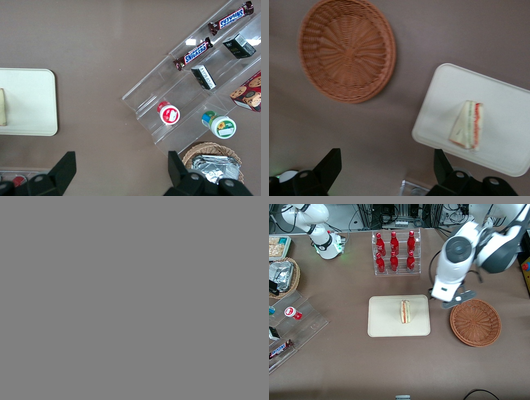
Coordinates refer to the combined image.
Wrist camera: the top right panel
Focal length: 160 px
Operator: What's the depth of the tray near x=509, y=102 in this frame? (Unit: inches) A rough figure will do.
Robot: About 18in
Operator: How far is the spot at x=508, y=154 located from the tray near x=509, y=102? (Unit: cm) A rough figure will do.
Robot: About 17cm
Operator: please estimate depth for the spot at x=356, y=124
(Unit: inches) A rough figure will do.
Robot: About 21in
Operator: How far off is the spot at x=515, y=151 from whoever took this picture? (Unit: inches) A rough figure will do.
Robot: About 19in
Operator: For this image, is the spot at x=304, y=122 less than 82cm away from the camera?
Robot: Yes
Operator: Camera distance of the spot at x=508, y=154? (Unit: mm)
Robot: About 491mm
